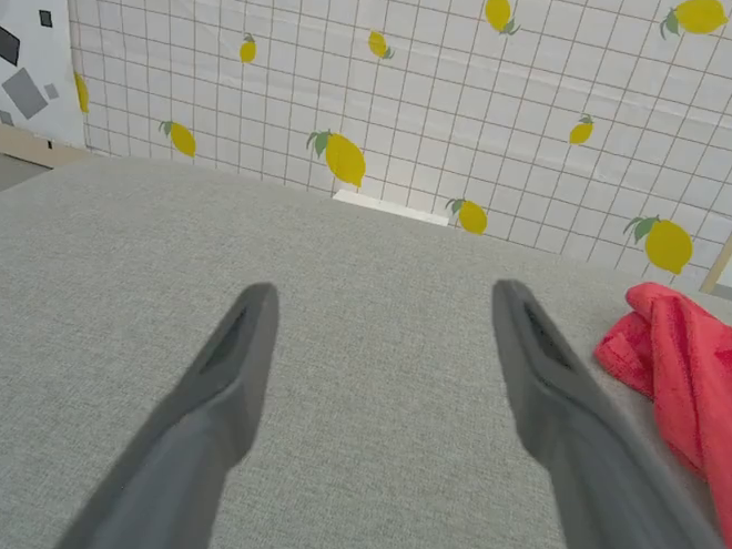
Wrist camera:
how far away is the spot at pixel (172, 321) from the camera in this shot 0.303m
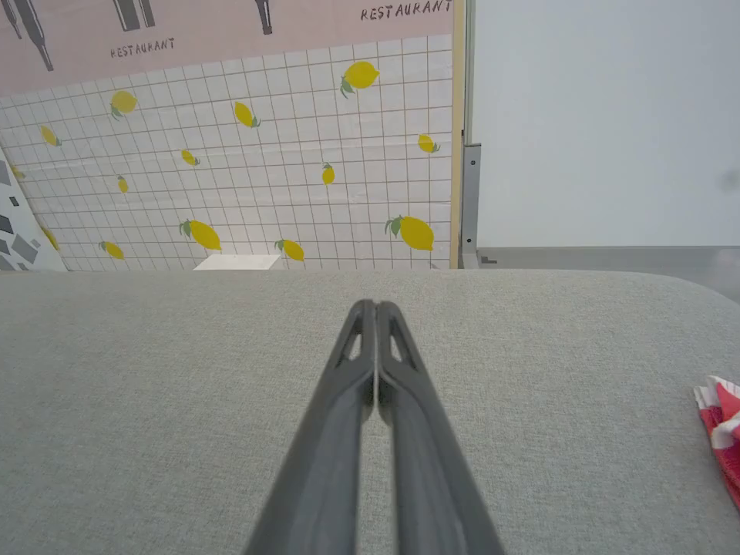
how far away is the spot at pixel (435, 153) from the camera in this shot 0.750m
